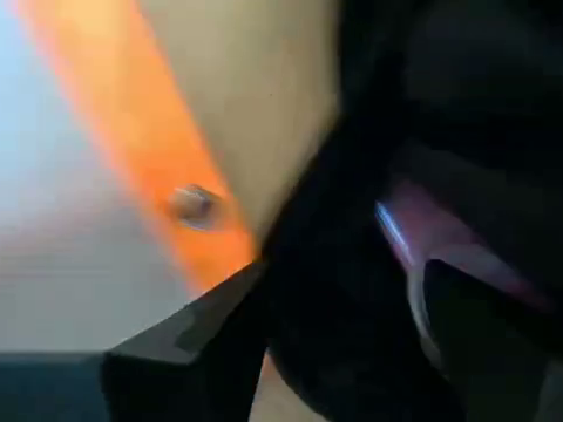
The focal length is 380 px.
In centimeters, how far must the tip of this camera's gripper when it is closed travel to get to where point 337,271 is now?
1.3

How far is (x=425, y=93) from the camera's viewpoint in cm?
10.7

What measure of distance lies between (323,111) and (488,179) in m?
0.06

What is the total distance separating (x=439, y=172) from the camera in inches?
4.22

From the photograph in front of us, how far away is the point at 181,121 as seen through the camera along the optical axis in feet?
0.41

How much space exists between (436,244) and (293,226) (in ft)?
0.14

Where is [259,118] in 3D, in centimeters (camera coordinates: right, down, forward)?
(-0.7, -3.0, 12.6)

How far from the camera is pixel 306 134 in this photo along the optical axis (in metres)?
0.13

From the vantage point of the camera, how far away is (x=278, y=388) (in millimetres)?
127

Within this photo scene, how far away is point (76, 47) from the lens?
11.7cm

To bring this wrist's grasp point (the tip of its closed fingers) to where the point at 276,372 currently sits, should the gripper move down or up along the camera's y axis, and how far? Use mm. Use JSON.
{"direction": "down", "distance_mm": 35}

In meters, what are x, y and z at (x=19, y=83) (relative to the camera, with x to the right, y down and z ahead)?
(-0.072, -0.035, 0.112)

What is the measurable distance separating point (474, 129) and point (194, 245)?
91 mm

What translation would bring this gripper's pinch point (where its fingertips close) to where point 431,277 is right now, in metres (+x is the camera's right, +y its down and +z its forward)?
(0.019, -0.001, -0.009)

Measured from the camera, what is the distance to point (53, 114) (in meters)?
0.11

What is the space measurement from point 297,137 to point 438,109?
0.04m

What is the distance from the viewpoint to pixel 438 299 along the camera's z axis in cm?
9.5

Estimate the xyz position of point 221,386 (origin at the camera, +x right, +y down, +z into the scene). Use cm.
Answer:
(-1.0, 3.0, 6.6)

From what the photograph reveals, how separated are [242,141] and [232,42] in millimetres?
33

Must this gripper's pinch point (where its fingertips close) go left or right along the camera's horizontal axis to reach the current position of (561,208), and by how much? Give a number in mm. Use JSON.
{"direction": "right", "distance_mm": 51}

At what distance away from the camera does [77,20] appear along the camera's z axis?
117mm

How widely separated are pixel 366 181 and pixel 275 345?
0.198 feet
